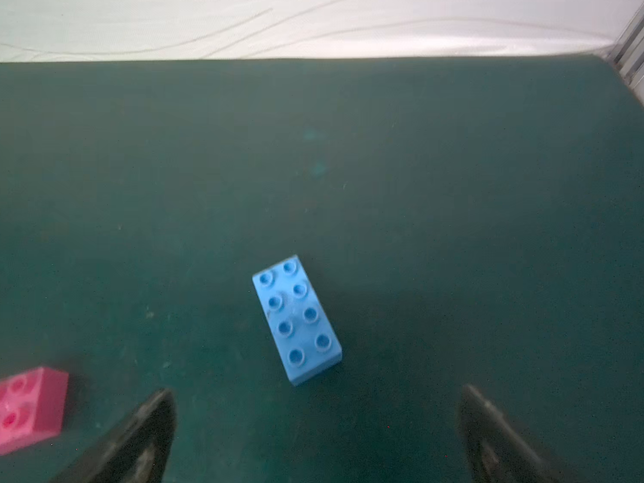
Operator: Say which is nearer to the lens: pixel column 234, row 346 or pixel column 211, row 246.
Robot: pixel column 234, row 346
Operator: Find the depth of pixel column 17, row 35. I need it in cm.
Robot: 38.3 cm
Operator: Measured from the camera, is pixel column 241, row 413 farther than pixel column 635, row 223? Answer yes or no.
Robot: no
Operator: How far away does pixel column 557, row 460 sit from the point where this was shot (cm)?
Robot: 7.1 cm
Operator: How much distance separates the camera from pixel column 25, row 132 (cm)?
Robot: 31.1 cm
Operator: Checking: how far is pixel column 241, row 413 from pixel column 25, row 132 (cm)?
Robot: 38.9 cm
